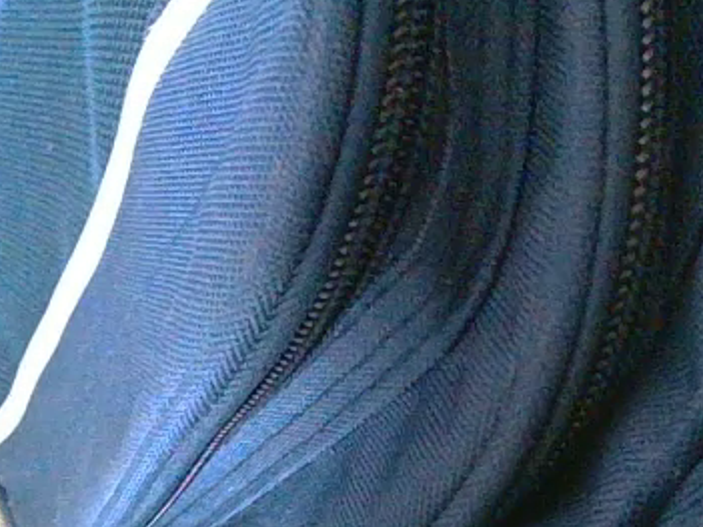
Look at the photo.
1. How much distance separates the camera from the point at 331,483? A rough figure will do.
approx. 11 centimetres
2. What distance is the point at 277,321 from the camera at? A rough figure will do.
approx. 10 centimetres
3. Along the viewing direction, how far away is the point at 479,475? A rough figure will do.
approx. 9 centimetres
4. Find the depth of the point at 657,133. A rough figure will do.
approx. 9 centimetres
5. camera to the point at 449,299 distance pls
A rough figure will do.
approx. 10 centimetres
